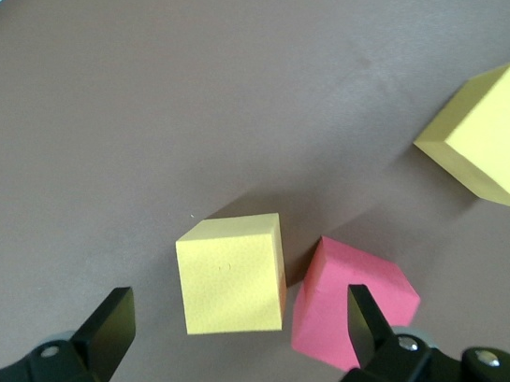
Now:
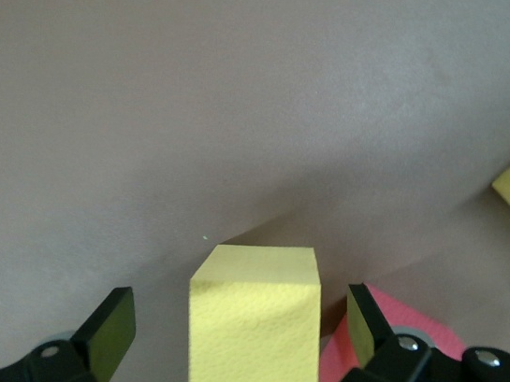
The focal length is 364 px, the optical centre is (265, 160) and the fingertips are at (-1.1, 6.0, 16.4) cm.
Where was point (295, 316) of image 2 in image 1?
[255, 258]
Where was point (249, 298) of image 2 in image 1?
[220, 250]
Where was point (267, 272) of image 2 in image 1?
[234, 231]
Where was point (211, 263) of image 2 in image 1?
[194, 231]
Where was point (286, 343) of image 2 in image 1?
[252, 280]
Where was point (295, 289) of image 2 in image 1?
[252, 238]
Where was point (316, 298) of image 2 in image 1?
[269, 243]
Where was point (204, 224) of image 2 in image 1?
[190, 206]
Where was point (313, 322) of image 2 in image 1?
[269, 262]
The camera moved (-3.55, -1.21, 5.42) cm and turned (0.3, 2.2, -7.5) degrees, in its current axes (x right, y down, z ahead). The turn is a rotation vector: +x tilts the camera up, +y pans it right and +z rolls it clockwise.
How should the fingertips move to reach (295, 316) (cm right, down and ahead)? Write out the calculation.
In image 1: (255, 258)
Lens distortion: small
Without the rotation = (255, 258) rotated by (-0.3, -2.2, 7.5) degrees = (228, 257)
Disparity in x = 228 - 295 = -67 px
Pixels from centre = 228 - 265 = -37 px
Depth = (focal length × move right - pixels from centre × move ahead) / disparity = (364 × (-3.55) - (-37) × 5.42) / (-67) = (-1292.2 - (-200.54)) / (-67) = -1091.66 / (-67) = 16.3 cm
Right of the camera = (x - centre x) × depth / focal length = (295 - 265) × 16.3 / 364 = 1.3 cm
Down from the camera = (y - centre y) × depth / focal length = (316 - 160) × 16.3 / 364 = 7.0 cm
From the fingertips = (right, down, depth) - fingertips = (1.3, 7.0, 16.3) - (-1.1, 6.0, 16.4) = (2.4, 1.0, -0.1) cm
Is that point where the fingertips would close? maybe
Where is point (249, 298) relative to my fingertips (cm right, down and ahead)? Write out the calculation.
In image 1: (220, 250)
Lens distortion: small
Without the rotation = (220, 250) rotated by (-0.3, -2.2, 7.5) degrees = (194, 245)
Disparity in x = 194 - 249 = -55 px
Pixels from centre = 194 - 265 = -71 px
Depth = (focal length × move right - pixels from centre × move ahead) / disparity = (364 × (-3.55) - (-71) × 5.42) / (-55) = (-1292.2 - (-384.82)) / (-55) = -907.38 / (-55) = 16.5 cm
Right of the camera = (x - centre x) × depth / focal length = (249 - 265) × 16.5 / 364 = -0.7 cm
Down from the camera = (y - centre y) × depth / focal length = (298 - 160) × 16.5 / 364 = 6.3 cm
From the fingertips = (right, down, depth) - fingertips = (-0.7, 6.3, 16.5) - (-1.1, 6.0, 16.4) = (0.4, 0.3, 0.1) cm
Is that point where the fingertips would close? yes
